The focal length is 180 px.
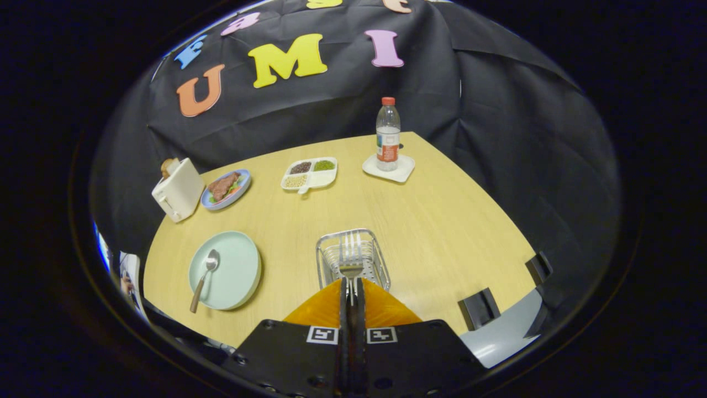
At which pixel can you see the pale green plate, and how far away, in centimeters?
[235,276], 25.7 centimeters

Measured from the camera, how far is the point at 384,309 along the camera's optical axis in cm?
8.8

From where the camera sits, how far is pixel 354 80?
2.132ft

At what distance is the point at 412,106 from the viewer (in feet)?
2.55

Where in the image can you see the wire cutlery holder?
(326, 252)

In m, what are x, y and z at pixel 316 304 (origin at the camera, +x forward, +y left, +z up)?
(0.093, 0.026, -0.073)

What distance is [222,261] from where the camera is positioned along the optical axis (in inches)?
11.10

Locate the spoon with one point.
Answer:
[206,276]

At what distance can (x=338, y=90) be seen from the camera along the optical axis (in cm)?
67.8

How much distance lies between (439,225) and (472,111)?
813 millimetres

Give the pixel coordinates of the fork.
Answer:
[351, 255]

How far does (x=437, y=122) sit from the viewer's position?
82.3 centimetres

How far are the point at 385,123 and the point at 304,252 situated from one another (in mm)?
372

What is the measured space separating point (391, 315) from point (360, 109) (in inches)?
36.31

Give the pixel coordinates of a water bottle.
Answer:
(388, 134)

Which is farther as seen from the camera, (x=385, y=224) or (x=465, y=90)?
(x=465, y=90)

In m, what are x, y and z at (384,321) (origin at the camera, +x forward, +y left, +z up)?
(0.074, -0.014, -0.072)

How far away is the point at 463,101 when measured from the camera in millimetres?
679

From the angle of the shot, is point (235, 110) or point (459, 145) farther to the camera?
point (459, 145)

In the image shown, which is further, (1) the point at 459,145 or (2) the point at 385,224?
(1) the point at 459,145

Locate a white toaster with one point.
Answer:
(177, 190)

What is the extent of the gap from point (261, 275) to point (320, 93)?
33.49 inches

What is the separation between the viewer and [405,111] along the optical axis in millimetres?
801
